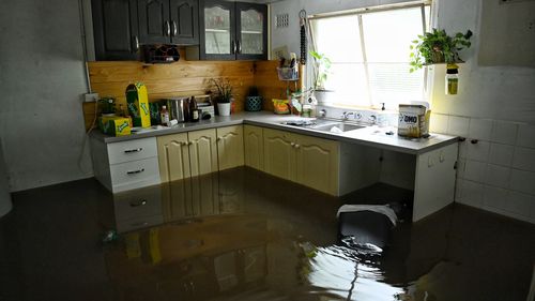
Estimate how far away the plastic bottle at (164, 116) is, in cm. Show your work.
Opposite edges: (163, 105), (165, 125)
Actual span ≈ 22.2 cm
Apparent span = sqrt((165 - 163)^2 + (125 - 105)^2) = 20 px
Focal length ≈ 390 px
Distance = focal length * actual span / apparent span = 390 * 22.2 / 20 = 432.9 cm
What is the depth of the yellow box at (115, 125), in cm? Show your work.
Opposite edges: (99, 124), (132, 127)
Actual span ≈ 32.1 cm
Apparent span = sqrt((132 - 99)^2 + (127 - 124)^2) = 33 px
Distance = focal length * actual span / apparent span = 390 * 32.1 / 33 = 379.4 cm
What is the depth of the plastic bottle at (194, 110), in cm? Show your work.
Opposite edges: (192, 96), (196, 121)
Actual span ≈ 29.9 cm
Apparent span = sqrt((196 - 192)^2 + (121 - 96)^2) = 25 px
Distance = focal length * actual span / apparent span = 390 * 29.9 / 25 = 466.4 cm
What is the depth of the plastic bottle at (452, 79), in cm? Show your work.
Opposite edges: (452, 63), (452, 94)
Actual span ≈ 25.8 cm
Apparent span = 94 - 63 = 31 px
Distance = focal length * actual span / apparent span = 390 * 25.8 / 31 = 324.6 cm
